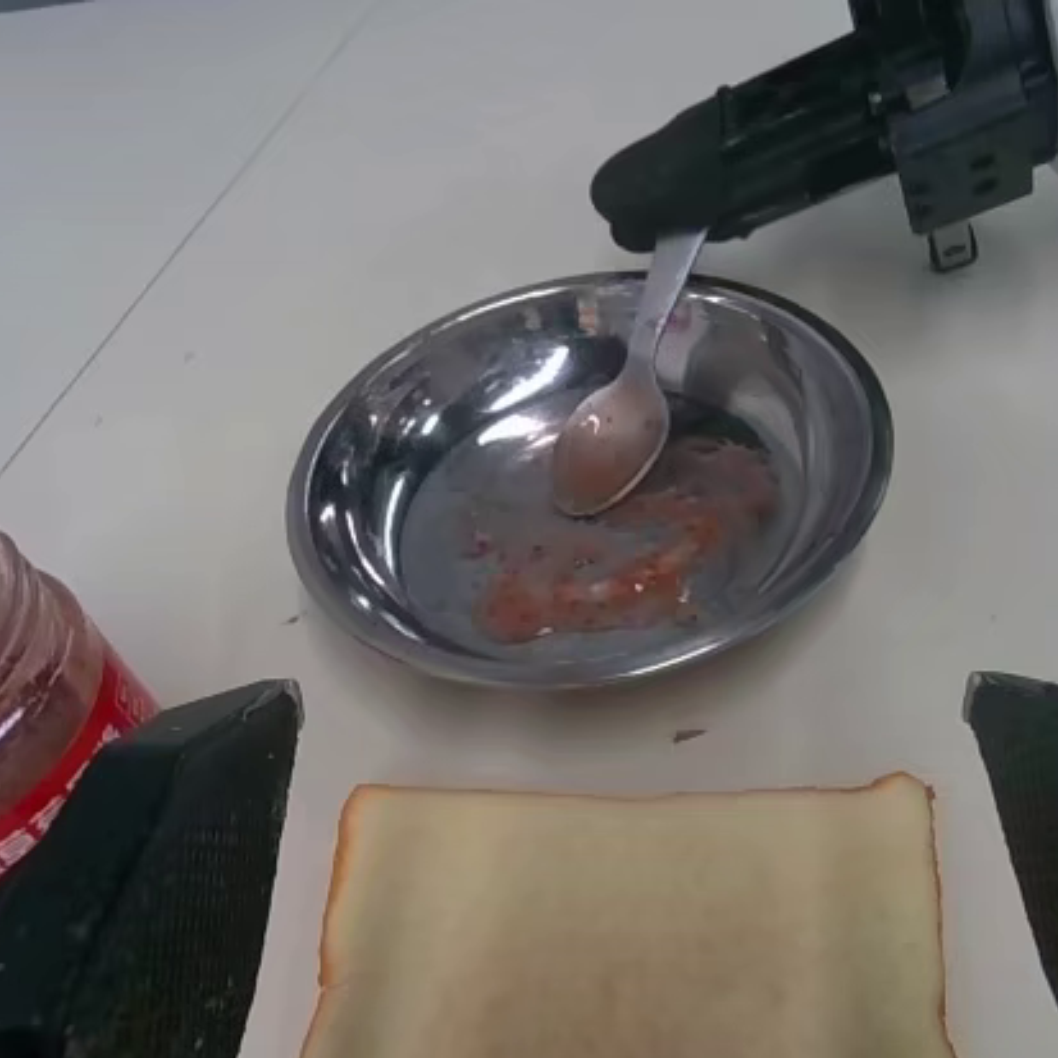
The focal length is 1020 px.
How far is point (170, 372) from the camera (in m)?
0.333
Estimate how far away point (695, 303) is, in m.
0.264
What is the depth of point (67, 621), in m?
0.165
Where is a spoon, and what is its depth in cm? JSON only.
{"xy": [613, 436], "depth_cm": 25.6}
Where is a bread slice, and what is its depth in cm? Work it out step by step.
Location: (608, 1013)
Edges: (318, 1002), (941, 1002)
Apparent size = 941 - 318 = 623 px
Actual size ~ 10.1 cm
Distance from the camera = focal length * actual size / apparent size = 1020 * 10.1 / 623 = 16.5 cm
